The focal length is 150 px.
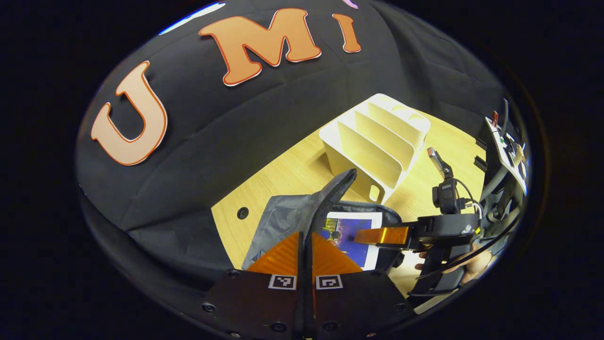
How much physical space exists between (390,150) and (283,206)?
404 mm

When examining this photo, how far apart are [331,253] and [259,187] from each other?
1.766ft

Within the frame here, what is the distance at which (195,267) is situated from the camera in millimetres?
524

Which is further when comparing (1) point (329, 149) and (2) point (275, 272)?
(1) point (329, 149)

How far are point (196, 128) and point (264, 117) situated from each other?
0.240 m

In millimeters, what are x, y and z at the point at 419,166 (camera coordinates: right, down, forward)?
(424, -29, 416)

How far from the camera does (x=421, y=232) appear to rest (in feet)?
0.384

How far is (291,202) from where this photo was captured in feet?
1.526

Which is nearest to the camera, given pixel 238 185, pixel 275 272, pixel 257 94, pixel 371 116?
pixel 275 272

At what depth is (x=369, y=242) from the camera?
185 mm

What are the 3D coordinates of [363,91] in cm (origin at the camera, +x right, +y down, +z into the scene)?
(34.1, -51.2, 66.3)

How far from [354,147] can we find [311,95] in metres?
0.293

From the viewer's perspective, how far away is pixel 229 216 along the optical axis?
0.555 m

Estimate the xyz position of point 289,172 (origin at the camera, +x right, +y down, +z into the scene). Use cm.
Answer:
(-4.8, -0.4, 60.0)

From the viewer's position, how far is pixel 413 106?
933 mm

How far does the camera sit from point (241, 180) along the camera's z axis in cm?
63.7

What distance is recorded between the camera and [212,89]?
0.992 feet

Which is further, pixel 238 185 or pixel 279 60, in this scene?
pixel 238 185

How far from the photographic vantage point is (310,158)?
609 millimetres

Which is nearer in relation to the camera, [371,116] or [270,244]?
[270,244]

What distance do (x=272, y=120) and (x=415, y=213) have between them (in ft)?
1.947

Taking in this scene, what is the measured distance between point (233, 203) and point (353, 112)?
618 mm

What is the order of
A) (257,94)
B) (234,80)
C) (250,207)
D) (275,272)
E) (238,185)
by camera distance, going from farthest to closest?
1. (238,185)
2. (250,207)
3. (257,94)
4. (234,80)
5. (275,272)
